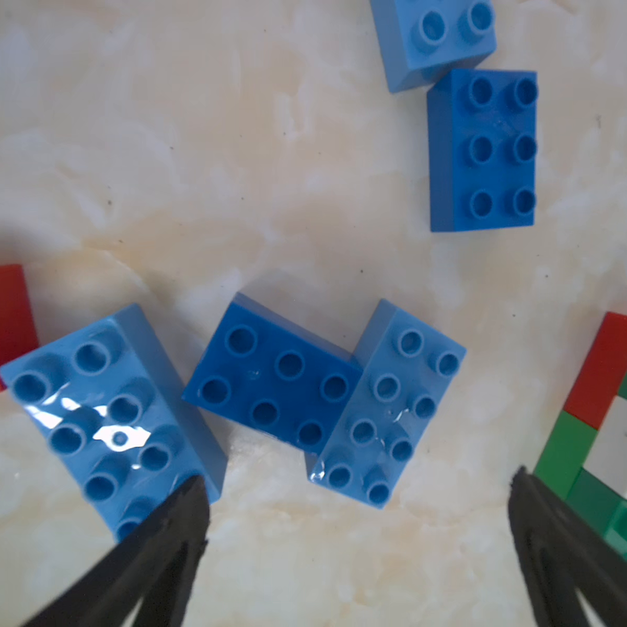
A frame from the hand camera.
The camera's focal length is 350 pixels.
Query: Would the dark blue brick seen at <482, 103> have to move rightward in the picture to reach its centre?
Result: no
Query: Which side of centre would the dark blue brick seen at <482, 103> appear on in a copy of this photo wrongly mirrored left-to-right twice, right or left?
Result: right
